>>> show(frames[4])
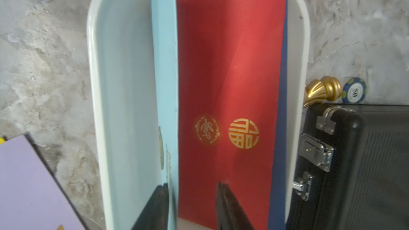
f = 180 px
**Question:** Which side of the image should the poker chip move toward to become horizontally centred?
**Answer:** left

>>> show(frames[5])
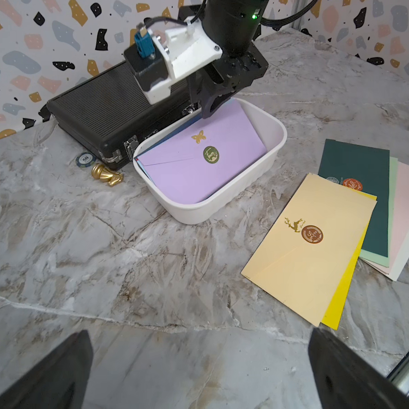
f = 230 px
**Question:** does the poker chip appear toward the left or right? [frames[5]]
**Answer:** left

